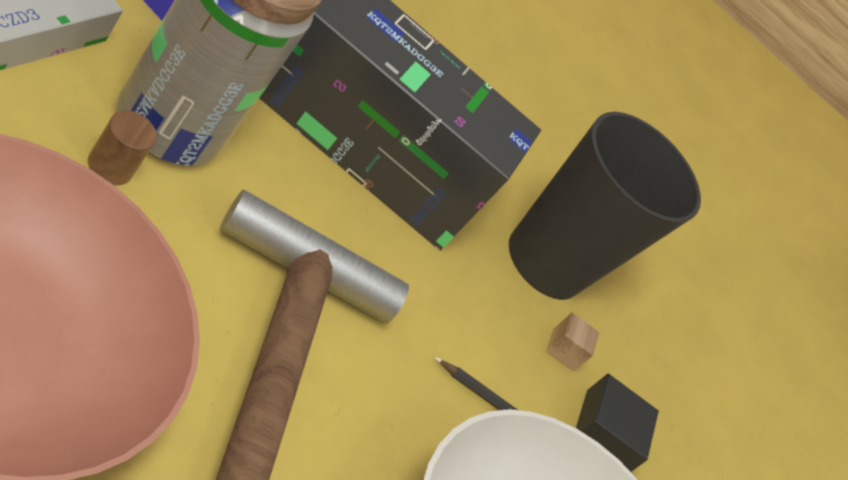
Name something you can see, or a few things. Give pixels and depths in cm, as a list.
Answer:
- box (400,114): 78.8 cm
- cup (599,211): 80.1 cm

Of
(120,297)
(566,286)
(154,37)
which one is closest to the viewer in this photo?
(120,297)

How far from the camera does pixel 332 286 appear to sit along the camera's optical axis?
2.436 feet

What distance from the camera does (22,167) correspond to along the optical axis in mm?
651

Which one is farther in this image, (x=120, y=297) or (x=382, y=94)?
(x=382, y=94)

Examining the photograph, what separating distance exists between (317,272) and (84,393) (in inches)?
6.11

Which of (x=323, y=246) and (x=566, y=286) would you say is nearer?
(x=323, y=246)

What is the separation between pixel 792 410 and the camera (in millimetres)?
943

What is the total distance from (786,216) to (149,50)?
605 mm

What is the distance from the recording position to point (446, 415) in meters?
0.751

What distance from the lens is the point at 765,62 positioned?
126.1 cm

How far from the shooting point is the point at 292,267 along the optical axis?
729mm

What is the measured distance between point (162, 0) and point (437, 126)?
188 millimetres

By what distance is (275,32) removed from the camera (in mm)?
676

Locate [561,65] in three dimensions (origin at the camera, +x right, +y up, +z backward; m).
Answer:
(0.110, 0.139, -1.049)

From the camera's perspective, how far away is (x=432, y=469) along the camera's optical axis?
64.8 cm

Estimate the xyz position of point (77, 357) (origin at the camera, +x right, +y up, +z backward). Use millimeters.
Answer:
(-167, -57, -632)

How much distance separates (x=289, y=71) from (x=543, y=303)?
0.223 metres
